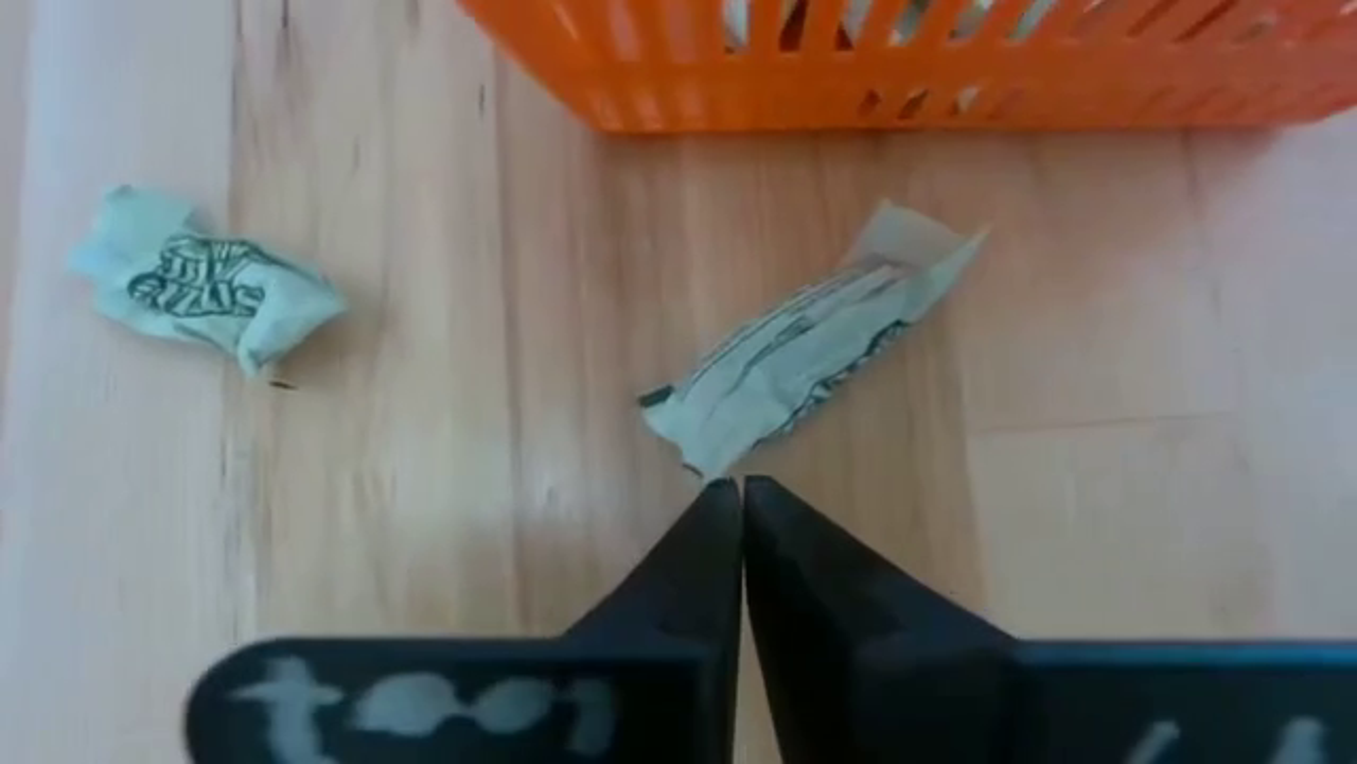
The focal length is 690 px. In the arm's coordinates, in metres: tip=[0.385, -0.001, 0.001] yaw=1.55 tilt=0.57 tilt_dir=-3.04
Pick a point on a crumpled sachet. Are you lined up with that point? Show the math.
Crumpled sachet: at (817, 363)
Where the gripper would land: (746, 510)
Gap right in the picture ≈ 0.013 m
Gap up in the picture ≈ 0.023 m
Picture right, in the arm's axes = (cos(yaw), sin(yaw)) = (cos(1.55), sin(1.55)) = (0.021, 1.000)
Picture up, in the arm's axes = (-sin(yaw), cos(yaw)) = (-1.000, 0.021)
Move = gap right · picture right + gap up · picture up = 0.013 · (0.021, 1.000) + 0.023 · (-1.000, 0.021) = (-0.023, 0.013) m
Goal = tip + move = (0.385, -0.001) + (-0.023, 0.013) = (0.362, 0.012) m
Length of the move = √((-0.023)² + 0.013²) = 0.026 m
Lined up (within 0.02 m)? 0.026 ≥ 0.02, so no
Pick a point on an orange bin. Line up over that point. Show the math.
Orange bin: at (1273, 85)
Where the gripper would land: (746, 510)
Gap right in the picture ≈ 0.077 m
Gap up in the picture ≈ 0.058 m
Picture right, in the arm's axes = (cos(yaw), sin(yaw)) = (cos(1.55), sin(1.55)) = (0.021, 1.000)
Picture up, in the arm's axes = (-sin(yaw), cos(yaw)) = (-1.000, 0.021)
Move = gap right · picture right + gap up · picture up = 0.077 · (0.021, 1.000) + 0.058 · (-1.000, 0.021) = (-0.056, 0.078) m
Goal = tip + move = (0.385, -0.001) + (-0.056, 0.078) = (0.329, 0.077) m
Length of the move = √((-0.056)² + 0.078²) = 0.096 m
Lined up before moving (within 0.02 m)? 0.096 ≥ 0.02, so no
